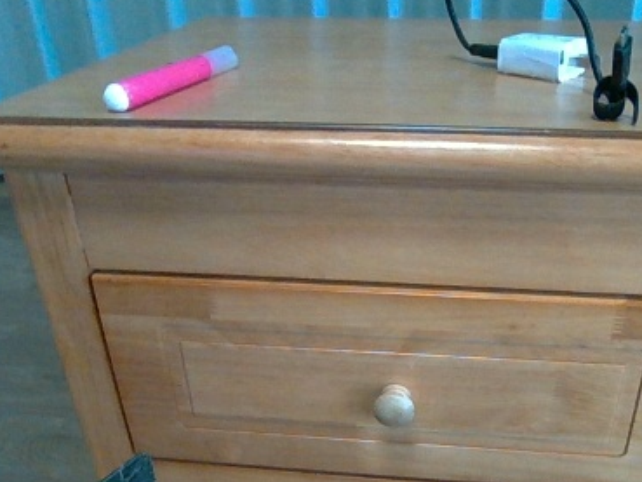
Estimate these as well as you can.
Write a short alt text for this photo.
A pink marker and a white block with a black cable rest on a wooden cabinet with a drawer.
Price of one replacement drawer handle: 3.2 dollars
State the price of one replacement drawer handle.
3.2 dollars
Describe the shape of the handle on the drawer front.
A round knob
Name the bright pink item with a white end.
A marker or highlighter pen
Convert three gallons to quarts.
Three gallons is equal to 12 quarts.
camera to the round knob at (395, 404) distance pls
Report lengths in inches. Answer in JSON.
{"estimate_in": 15.8}
